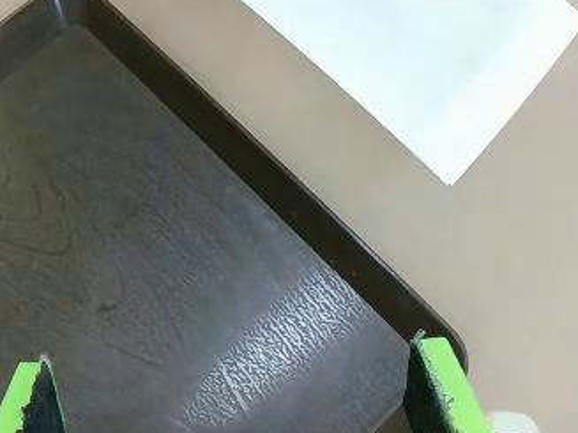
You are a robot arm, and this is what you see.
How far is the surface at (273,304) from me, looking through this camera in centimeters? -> 40
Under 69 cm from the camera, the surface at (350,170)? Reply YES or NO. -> YES.
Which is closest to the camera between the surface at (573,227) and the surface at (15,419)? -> surface at (15,419)
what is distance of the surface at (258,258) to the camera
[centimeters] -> 40
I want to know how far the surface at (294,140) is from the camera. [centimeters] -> 43
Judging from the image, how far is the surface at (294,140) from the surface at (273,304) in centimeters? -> 11
